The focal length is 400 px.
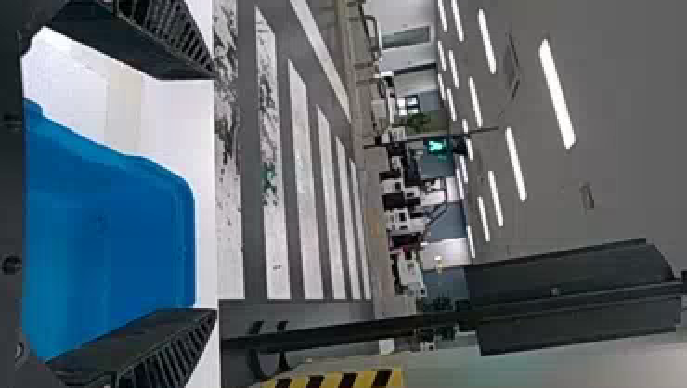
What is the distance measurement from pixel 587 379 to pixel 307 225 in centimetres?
235.5

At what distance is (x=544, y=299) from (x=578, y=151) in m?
2.88

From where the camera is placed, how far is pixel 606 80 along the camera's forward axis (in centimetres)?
308.9

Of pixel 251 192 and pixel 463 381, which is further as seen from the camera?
pixel 251 192

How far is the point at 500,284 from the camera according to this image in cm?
149.6

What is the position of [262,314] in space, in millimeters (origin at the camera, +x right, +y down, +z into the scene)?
(-476, 715, 2411)

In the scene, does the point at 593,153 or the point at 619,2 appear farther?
the point at 593,153

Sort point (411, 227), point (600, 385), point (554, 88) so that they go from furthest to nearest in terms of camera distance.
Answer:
point (411, 227) → point (554, 88) → point (600, 385)

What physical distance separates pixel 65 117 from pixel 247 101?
2.50 meters

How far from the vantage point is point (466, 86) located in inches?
254.61

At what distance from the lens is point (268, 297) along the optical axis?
253.2 cm

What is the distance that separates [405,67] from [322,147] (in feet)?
10.03

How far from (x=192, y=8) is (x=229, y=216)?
170.7 centimetres

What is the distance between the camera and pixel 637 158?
2.80 m

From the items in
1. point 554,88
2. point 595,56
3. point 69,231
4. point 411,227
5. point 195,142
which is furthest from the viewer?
point 411,227

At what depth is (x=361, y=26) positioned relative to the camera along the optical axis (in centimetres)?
697.4

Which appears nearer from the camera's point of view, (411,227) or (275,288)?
(275,288)

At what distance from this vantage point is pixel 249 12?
308.2 cm

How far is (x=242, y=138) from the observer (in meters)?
2.57

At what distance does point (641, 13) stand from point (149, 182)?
329.3cm

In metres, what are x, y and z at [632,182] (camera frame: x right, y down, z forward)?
(2.163, -0.084, 2.900)

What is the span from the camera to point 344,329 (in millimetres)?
1454

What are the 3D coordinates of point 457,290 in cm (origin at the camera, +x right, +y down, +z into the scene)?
(189.5, 160.1, 660.6)
